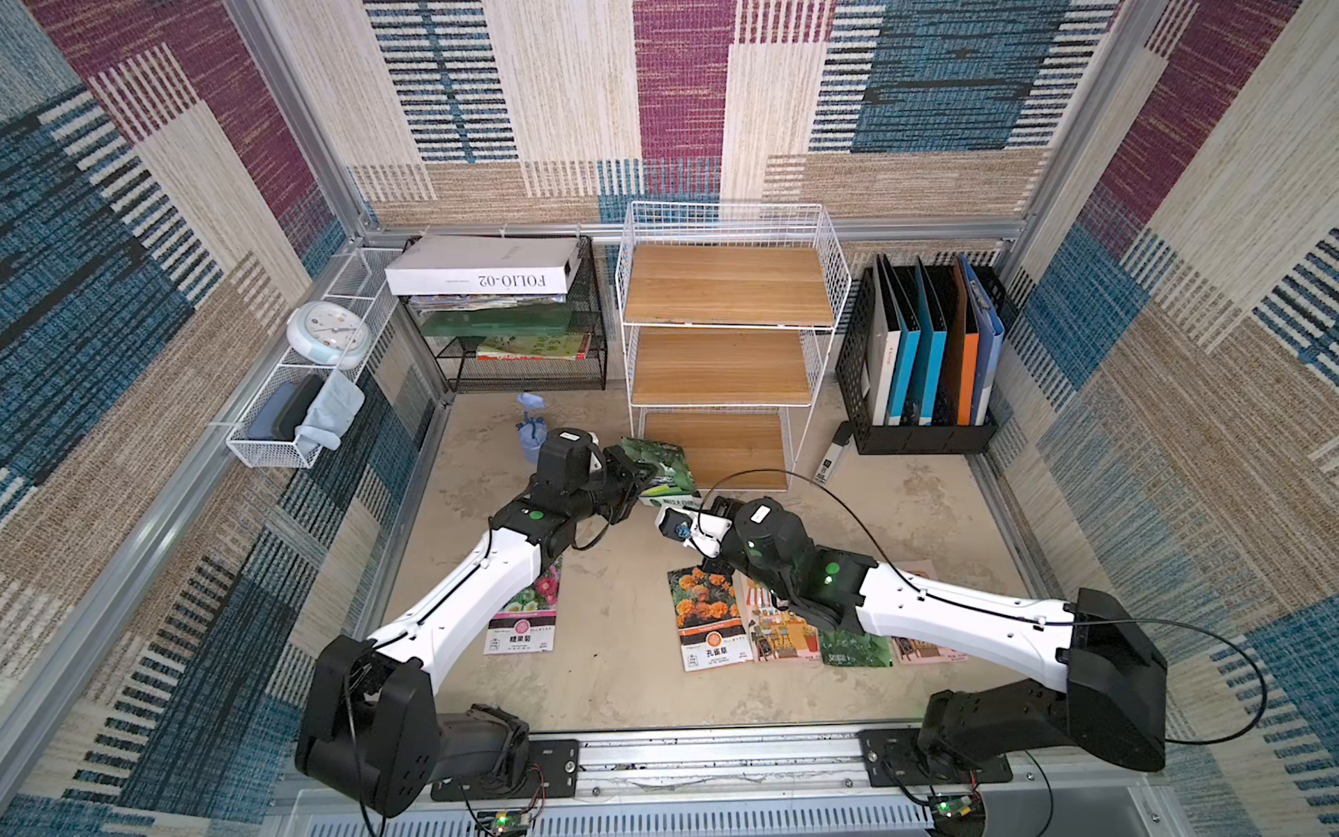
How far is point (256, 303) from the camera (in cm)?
72.9
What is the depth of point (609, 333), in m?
1.152
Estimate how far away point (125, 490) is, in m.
0.548
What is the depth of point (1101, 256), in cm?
81.7
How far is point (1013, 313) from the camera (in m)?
1.032
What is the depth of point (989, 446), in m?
1.096
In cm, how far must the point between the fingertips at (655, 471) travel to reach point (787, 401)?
24.1
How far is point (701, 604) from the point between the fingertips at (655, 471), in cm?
25.3
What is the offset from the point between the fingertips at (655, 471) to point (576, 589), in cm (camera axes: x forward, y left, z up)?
10.3, 14.3, -21.3
